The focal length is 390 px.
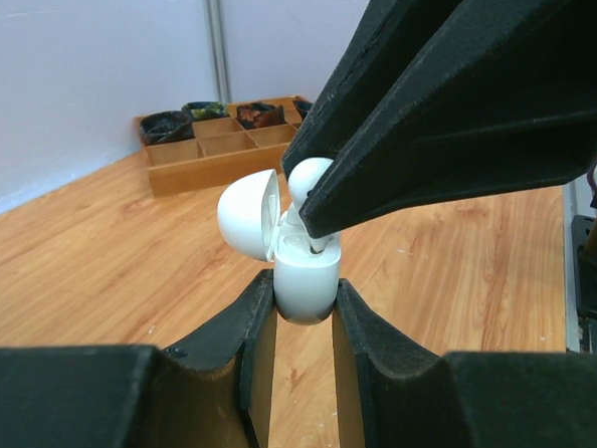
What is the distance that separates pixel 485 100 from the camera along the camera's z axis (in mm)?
87

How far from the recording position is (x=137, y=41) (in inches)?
28.46

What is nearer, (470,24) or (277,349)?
(470,24)

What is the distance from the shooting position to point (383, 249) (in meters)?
0.474

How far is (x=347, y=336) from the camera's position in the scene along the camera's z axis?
8.9cm

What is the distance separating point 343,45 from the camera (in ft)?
2.537

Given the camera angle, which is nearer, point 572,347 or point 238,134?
point 572,347

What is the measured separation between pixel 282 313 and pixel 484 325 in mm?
316

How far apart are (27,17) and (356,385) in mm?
702

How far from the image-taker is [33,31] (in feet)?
1.873

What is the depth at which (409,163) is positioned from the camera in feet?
0.316

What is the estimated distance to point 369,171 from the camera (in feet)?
0.307

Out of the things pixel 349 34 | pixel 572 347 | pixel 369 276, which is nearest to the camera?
pixel 572 347

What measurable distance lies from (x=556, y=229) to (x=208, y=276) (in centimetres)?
44.5

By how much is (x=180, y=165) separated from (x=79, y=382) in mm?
577

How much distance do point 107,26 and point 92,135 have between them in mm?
182

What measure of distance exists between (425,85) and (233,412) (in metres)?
0.071

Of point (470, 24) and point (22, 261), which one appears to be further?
point (22, 261)

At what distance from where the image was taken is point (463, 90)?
0.260 feet

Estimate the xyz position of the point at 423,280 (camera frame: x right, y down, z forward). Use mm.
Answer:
(137, 62, 425)

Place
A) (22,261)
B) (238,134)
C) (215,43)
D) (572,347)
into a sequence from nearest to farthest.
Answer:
(572,347) < (22,261) < (238,134) < (215,43)

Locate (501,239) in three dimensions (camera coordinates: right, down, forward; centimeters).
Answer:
(25.4, 2.0, 48.5)

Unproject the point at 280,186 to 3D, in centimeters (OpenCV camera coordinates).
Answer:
(-2.7, -5.8, 61.6)
